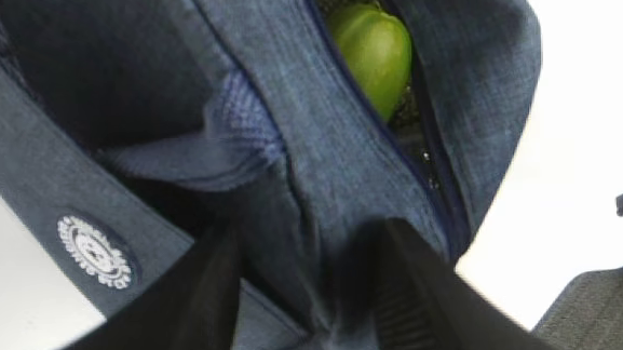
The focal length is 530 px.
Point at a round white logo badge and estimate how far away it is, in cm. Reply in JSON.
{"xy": [85, 242], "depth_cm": 17.0}
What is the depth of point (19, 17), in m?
0.14
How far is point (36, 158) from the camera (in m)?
0.16
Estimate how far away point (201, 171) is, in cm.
10.3
